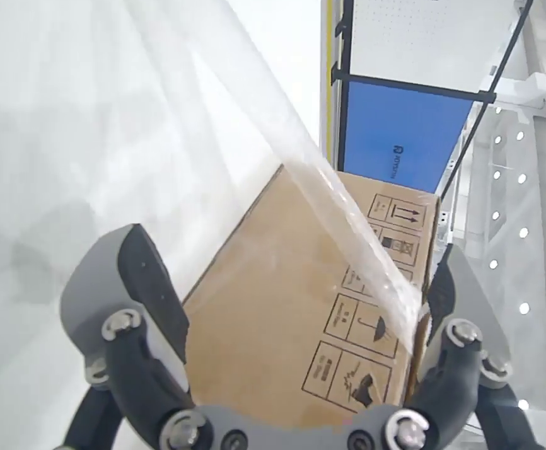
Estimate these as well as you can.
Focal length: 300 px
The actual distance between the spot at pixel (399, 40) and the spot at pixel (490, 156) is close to 6.2 meters.
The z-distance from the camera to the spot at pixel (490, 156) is 6.5 meters.
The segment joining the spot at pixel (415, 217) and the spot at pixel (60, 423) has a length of 0.3 meters.
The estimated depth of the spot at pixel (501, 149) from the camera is 6.5 meters.
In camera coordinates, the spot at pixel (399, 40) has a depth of 1.9 meters.
